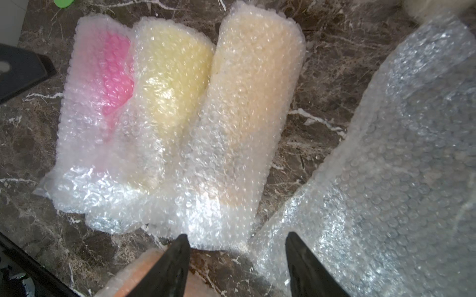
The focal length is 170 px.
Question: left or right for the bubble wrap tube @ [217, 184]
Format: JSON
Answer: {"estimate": "left"}

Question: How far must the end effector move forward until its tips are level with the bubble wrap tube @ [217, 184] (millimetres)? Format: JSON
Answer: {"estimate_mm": 64}

